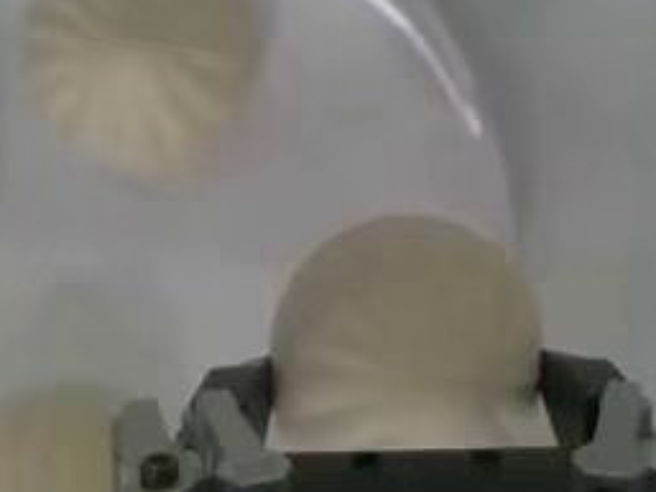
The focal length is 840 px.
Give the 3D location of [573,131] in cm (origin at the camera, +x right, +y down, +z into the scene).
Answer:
(10.5, -4.9, 35.0)

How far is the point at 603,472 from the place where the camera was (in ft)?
0.492

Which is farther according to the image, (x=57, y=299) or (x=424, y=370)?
(x=57, y=299)

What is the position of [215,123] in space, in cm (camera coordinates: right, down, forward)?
(-4.2, -4.7, 31.9)

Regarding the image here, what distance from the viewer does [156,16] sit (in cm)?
30.7

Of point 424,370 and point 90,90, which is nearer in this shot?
point 424,370

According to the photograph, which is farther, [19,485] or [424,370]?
[19,485]

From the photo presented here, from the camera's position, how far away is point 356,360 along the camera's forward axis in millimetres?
214

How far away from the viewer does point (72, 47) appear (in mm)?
305

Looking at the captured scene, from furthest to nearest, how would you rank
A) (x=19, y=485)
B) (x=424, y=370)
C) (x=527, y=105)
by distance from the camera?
(x=527, y=105) > (x=19, y=485) > (x=424, y=370)

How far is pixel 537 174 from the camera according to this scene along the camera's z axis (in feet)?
1.146

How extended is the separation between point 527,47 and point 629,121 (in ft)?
0.187

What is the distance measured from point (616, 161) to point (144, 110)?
197mm

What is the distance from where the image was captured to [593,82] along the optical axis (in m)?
0.349

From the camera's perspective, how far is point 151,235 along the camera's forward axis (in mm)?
323

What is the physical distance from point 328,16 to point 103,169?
0.101 metres

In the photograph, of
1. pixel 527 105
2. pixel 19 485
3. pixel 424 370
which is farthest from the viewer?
pixel 527 105

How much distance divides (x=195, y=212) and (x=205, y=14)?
7.4 centimetres

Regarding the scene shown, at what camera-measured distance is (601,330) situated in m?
0.363

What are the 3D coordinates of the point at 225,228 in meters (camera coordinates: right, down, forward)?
(-0.038, -0.007, 0.326)

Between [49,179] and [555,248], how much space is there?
8.04 inches

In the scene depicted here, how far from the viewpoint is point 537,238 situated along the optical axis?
353 millimetres

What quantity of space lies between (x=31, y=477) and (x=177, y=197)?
0.111m
